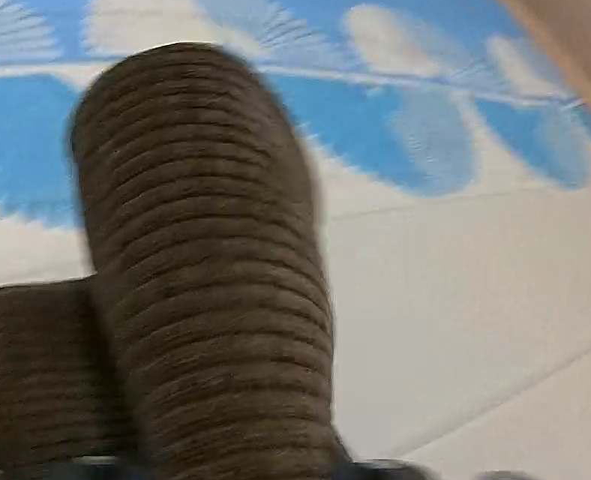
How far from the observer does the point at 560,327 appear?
18.72 inches

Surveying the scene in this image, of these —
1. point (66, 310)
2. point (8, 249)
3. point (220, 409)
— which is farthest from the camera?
point (8, 249)

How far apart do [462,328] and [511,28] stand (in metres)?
0.71

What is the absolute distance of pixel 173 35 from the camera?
462 millimetres

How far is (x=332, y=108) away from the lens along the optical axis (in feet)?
1.64

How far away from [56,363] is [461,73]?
0.64m

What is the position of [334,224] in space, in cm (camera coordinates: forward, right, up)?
(40.8, 2.9, 1.1)

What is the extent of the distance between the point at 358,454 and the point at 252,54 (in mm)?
358

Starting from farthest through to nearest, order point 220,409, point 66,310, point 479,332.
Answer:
point 479,332 > point 66,310 > point 220,409

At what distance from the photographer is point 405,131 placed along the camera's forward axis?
532 mm

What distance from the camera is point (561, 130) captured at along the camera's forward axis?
29.60 inches

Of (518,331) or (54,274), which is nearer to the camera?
(54,274)

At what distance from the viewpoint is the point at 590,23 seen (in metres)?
1.15

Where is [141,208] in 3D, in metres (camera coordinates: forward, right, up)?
(0.099, -0.028, 0.006)

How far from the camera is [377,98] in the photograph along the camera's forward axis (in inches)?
21.55

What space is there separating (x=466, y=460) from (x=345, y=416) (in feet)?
0.32

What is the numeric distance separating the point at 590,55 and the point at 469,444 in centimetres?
117.0

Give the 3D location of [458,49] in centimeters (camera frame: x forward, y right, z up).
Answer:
(73.7, 23.2, 27.2)

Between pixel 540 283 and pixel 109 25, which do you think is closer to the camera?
pixel 109 25

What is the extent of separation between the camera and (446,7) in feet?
2.69

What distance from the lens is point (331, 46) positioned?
1.869ft

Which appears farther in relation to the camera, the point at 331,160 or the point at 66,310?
the point at 331,160

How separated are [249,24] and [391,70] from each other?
0.17 m
